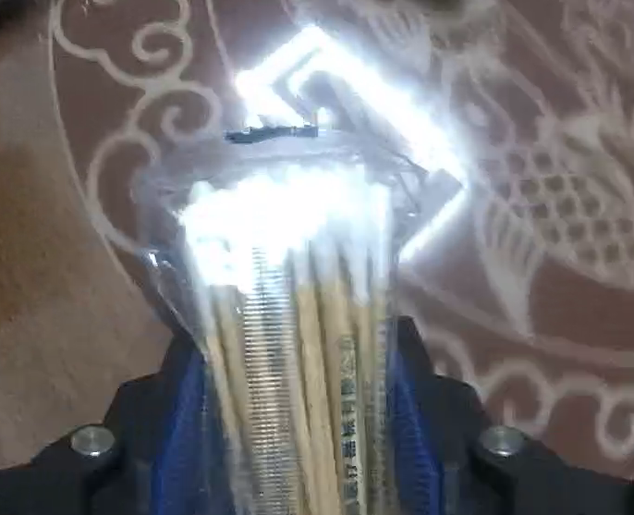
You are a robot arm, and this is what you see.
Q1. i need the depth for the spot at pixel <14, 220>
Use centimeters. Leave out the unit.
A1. 14.3

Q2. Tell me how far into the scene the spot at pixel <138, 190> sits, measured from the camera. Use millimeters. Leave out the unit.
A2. 146

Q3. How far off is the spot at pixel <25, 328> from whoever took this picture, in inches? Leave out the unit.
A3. 5.3

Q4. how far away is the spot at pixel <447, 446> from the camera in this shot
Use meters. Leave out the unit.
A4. 0.087

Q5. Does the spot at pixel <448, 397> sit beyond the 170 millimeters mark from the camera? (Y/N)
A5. N

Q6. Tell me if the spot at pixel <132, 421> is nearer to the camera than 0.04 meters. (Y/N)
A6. N

